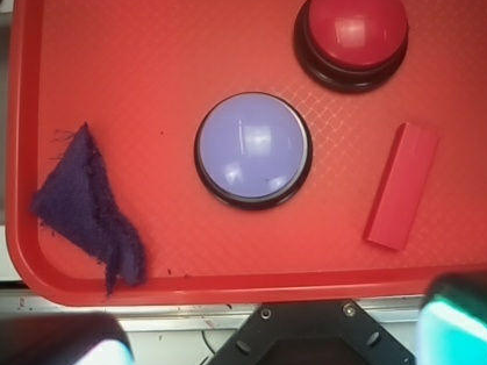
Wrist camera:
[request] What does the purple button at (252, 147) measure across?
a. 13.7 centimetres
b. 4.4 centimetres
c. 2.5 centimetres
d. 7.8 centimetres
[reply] d
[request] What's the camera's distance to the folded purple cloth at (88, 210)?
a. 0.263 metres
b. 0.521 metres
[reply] a
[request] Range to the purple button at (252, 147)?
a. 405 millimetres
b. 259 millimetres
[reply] b
